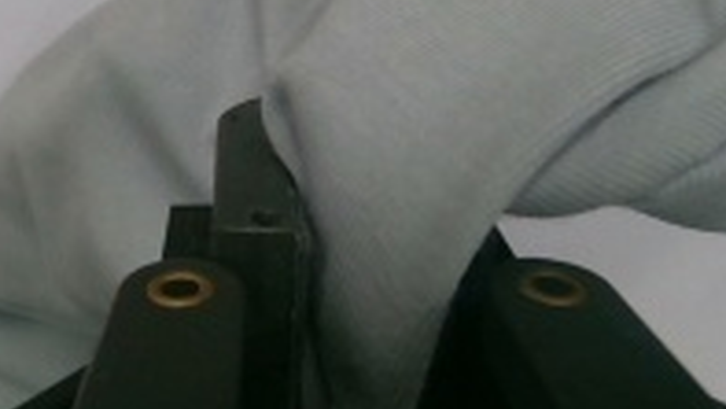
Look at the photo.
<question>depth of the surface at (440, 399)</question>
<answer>0.085 m.</answer>
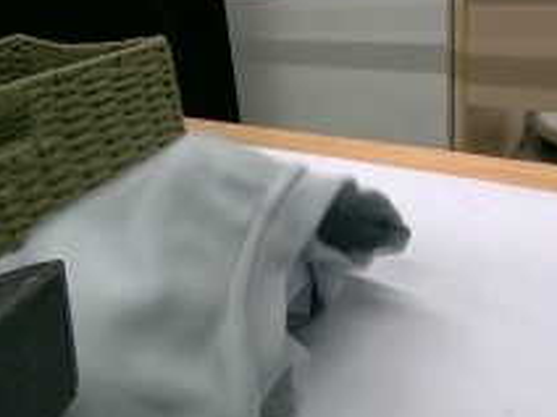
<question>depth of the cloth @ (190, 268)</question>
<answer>0.203 m.</answer>
